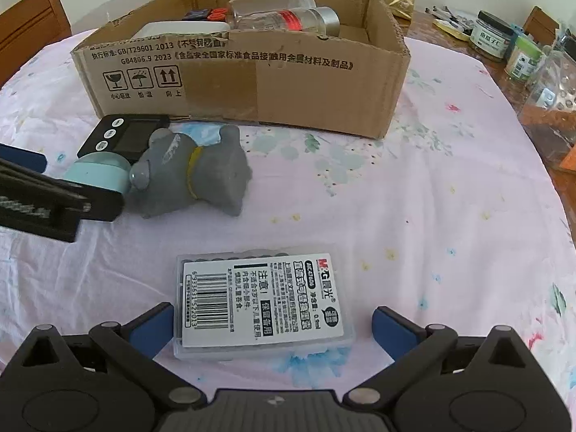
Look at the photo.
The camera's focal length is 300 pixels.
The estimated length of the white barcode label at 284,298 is 8 cm.
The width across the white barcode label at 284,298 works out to 4 cm.
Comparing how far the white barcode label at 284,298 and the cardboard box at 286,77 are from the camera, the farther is the cardboard box.
